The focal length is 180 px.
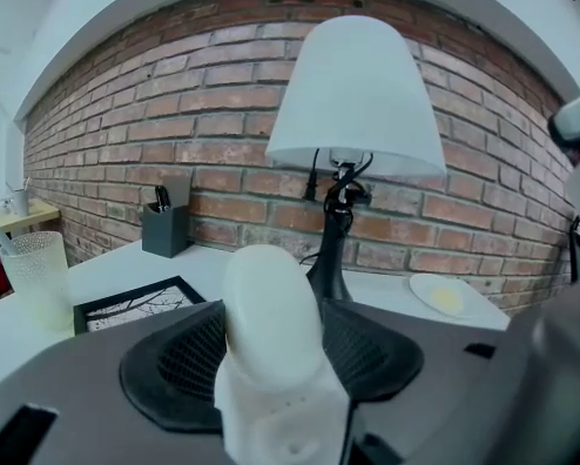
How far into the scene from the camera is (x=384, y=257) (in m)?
0.349

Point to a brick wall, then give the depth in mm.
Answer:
[216, 100], 298 mm

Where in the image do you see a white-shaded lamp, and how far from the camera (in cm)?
(358,100), 11.5 cm

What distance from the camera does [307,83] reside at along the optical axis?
0.427ft

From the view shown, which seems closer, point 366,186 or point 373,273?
point 366,186

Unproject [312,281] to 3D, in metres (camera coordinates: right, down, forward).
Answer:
(0.033, 0.070, 0.250)

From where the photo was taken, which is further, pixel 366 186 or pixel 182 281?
pixel 366 186

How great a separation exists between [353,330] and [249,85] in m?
0.417

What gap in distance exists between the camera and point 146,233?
29.4cm

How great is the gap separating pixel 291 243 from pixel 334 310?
275mm

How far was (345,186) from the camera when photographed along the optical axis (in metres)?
0.211

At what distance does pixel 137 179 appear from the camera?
356 mm

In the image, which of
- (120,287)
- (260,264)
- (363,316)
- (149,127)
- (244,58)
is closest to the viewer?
(363,316)

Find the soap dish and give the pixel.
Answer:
(445, 297)

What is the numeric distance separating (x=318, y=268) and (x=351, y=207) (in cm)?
9.4

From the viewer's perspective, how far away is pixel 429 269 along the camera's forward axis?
346 millimetres

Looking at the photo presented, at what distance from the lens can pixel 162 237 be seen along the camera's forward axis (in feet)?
0.969

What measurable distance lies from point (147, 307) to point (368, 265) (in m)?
0.383

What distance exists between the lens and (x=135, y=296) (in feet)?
0.576

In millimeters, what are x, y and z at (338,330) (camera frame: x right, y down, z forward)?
(25, 49, 82)
